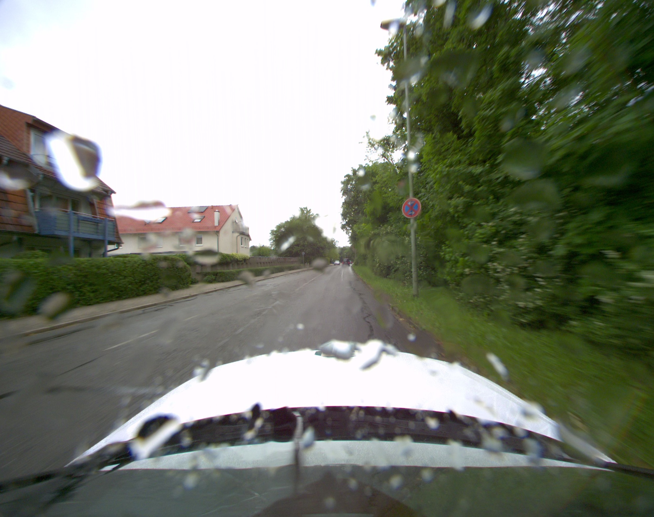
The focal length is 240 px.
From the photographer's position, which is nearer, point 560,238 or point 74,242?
point 560,238

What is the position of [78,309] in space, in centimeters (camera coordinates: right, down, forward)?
(-895, 183, 864)

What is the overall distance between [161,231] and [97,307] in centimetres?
2536

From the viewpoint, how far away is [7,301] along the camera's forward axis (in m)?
7.32

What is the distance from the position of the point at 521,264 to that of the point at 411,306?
283 cm

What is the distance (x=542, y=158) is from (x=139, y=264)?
15.0 metres

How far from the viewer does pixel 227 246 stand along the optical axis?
33.0 metres

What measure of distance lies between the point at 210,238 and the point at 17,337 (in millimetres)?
26703

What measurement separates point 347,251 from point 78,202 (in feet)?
117

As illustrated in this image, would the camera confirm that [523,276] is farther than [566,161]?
Yes

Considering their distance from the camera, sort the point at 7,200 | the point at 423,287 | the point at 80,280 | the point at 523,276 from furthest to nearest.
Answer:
the point at 7,200 → the point at 80,280 → the point at 423,287 → the point at 523,276

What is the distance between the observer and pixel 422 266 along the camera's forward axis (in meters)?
9.47

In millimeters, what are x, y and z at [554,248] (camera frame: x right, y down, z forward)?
(3072, -115, 3370)

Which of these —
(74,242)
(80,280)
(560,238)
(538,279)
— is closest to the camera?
(560,238)

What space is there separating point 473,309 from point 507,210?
209 cm

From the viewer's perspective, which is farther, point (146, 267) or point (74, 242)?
point (74, 242)

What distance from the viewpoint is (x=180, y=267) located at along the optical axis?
14.2m

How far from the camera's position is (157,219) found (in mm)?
32961

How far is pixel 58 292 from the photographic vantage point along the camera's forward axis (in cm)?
848

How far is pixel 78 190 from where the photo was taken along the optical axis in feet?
42.0

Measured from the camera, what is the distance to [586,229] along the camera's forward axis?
117 inches

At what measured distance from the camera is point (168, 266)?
13.6 meters

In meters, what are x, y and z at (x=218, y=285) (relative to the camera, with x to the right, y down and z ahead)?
(-7.40, 1.84, 16.05)
